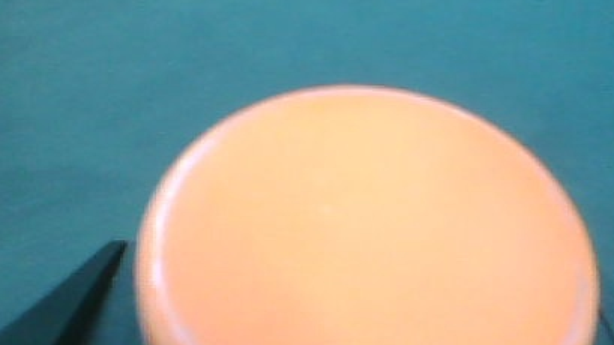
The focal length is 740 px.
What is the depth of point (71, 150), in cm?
59.5
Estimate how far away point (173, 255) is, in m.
0.09
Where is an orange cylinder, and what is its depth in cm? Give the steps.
Pixel: (367, 243)
Edge pixels: (135, 276), (598, 276)
Size in the image = 598 − 135 = 463 px
Physical size ≈ 5.4 cm
Depth = focal length × physical size ÷ size in the image = 740 × 5.4 ÷ 463 = 8.6 cm
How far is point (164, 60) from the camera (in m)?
0.68
